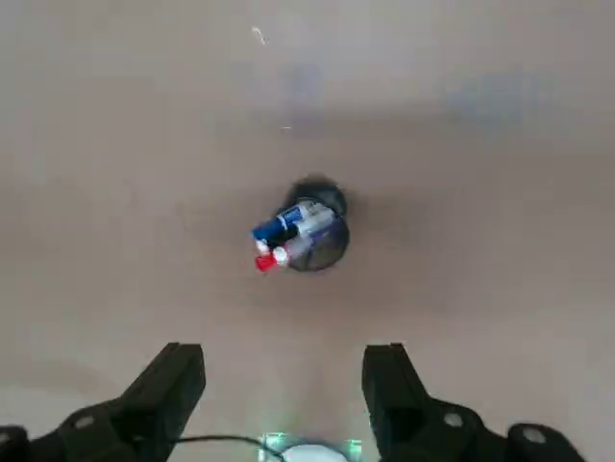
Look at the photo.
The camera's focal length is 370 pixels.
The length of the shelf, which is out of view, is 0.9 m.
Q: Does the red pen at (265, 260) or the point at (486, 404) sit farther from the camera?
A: The point at (486, 404)
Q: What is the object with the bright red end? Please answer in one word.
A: Marker
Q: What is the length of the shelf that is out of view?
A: The shelf is 0.9 m long.
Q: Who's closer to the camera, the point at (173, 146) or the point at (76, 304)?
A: The point at (173, 146)
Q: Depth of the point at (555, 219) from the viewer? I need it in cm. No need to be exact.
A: 47cm
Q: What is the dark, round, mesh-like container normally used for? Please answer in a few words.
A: Holding pens and other stationery
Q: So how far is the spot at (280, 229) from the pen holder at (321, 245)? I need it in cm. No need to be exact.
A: 6cm
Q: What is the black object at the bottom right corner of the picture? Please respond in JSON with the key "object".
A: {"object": "gripper finger"}
